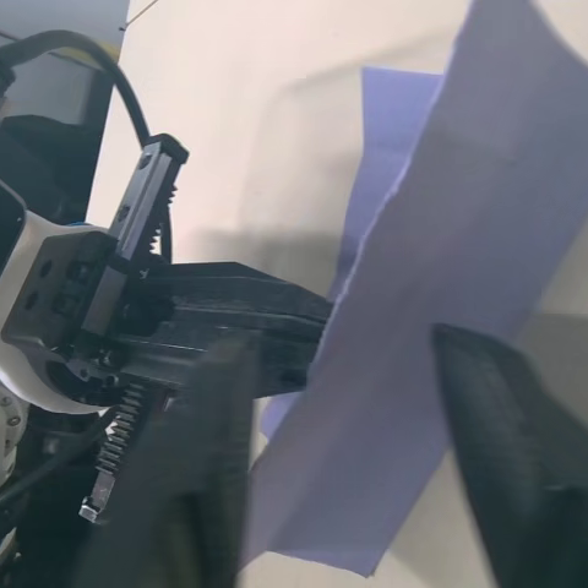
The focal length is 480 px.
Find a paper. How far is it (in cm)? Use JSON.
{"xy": [524, 137], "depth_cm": 9.7}
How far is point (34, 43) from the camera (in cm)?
14.3
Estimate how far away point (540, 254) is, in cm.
10.7
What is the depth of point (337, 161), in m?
0.196
